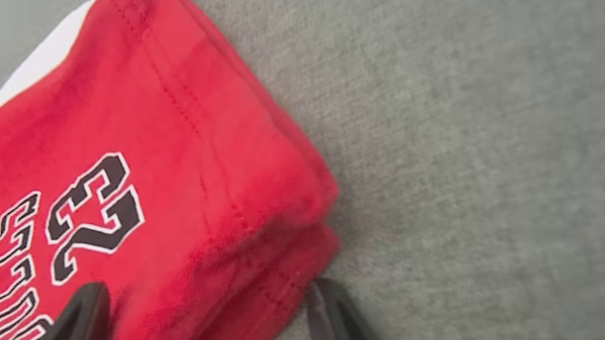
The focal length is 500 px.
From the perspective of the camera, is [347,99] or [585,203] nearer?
[585,203]

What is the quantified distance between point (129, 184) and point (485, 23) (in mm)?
87

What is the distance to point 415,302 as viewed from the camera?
0.287 feet

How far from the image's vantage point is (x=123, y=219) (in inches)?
4.72

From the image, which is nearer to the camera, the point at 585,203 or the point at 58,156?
the point at 585,203

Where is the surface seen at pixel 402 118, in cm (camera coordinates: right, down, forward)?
(1.9, -1.0, 10.7)

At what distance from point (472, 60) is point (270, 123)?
0.040 metres

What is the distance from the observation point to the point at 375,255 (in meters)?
0.095

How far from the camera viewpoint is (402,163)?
102 millimetres

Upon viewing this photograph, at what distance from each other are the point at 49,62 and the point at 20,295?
84 mm

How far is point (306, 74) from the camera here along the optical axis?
0.415 ft

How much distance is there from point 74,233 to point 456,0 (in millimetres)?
105

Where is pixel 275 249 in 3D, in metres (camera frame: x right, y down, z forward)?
(-0.005, 0.015, 0.093)

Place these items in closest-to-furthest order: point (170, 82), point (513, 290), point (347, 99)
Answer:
point (513, 290), point (347, 99), point (170, 82)

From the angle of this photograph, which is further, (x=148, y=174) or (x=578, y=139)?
(x=148, y=174)

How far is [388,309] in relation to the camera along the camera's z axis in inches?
3.51

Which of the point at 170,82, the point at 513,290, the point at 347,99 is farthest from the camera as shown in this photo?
the point at 170,82

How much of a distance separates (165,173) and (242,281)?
0.143ft

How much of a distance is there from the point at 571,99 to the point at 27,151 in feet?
0.477

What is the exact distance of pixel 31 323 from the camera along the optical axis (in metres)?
0.115

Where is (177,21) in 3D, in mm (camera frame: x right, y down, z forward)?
(-37, -44, 151)

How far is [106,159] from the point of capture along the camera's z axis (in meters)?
0.137

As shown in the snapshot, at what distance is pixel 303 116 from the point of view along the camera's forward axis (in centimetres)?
12.0
